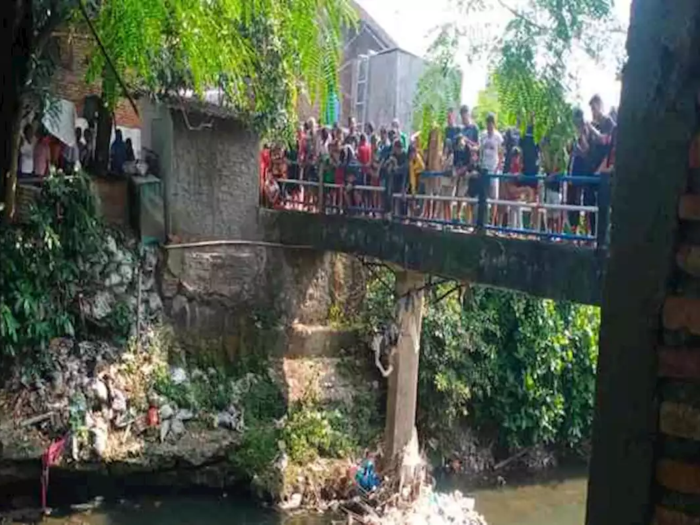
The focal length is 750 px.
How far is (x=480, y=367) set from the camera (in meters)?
12.9

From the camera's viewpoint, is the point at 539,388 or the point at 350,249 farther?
the point at 539,388

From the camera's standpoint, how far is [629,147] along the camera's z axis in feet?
6.30

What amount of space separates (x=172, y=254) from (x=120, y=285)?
96 centimetres

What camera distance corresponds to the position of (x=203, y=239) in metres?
11.9

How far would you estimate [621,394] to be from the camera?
6.27ft

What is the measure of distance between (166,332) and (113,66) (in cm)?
959

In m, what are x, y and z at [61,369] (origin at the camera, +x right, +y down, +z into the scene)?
(-3.96, 1.47, 10.19)

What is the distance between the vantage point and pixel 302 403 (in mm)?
11743

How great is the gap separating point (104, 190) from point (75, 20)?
6.63 metres

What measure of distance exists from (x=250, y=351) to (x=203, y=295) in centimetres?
118

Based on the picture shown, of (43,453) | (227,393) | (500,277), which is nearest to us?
(500,277)

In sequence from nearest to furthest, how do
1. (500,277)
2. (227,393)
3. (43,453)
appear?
1. (500,277)
2. (43,453)
3. (227,393)

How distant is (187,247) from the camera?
11.7m

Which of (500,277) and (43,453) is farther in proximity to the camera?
(43,453)

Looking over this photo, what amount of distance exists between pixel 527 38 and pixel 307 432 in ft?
30.0

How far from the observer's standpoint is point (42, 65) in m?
9.56

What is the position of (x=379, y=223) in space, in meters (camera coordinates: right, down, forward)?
(0.39, -0.52, 9.79)

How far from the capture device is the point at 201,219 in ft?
38.8

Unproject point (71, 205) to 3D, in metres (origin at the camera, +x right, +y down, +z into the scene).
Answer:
(-3.86, -0.78, 10.32)

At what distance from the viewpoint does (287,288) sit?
12295mm

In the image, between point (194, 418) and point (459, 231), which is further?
point (194, 418)

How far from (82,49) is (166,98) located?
2.89 metres
